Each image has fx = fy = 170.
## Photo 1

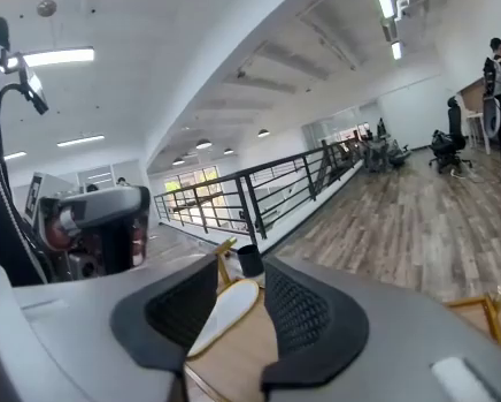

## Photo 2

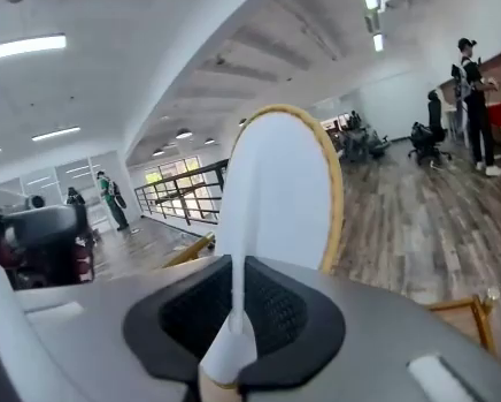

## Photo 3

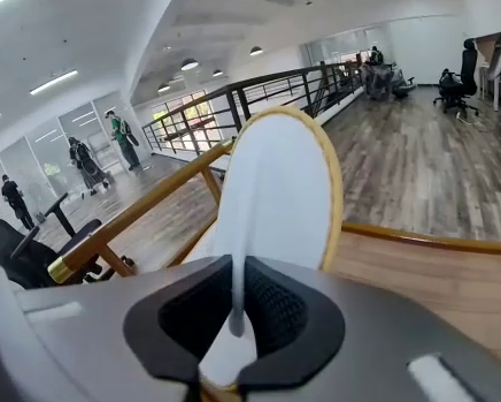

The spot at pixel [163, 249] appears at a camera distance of 1.35 meters.
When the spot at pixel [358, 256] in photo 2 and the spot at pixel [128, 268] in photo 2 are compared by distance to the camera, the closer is the spot at pixel [358, 256] in photo 2.
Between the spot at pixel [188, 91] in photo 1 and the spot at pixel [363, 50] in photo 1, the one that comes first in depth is the spot at pixel [188, 91] in photo 1.
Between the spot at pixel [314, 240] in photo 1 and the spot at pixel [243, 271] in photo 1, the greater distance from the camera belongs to the spot at pixel [314, 240] in photo 1.
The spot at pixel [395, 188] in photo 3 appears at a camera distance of 1.13 meters.
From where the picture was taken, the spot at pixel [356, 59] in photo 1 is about 3.89 meters away.
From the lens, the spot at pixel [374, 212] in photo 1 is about 2.06 meters away.
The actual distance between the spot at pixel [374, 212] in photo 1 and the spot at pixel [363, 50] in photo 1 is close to 4.85 meters.
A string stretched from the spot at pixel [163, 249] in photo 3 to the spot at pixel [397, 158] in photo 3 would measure 2.28 meters.
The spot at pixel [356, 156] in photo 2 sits 3.94 meters from the camera.
